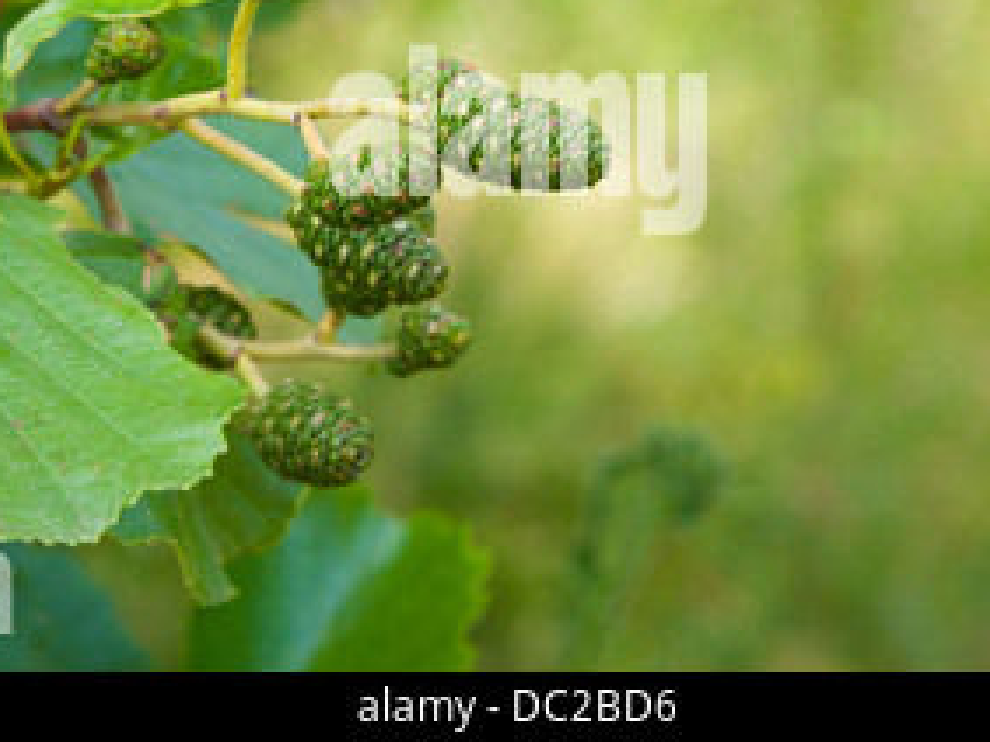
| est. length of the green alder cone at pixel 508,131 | 2.0 centimetres |
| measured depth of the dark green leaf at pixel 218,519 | 25.8 centimetres |
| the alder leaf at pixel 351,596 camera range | 35.1 centimetres |
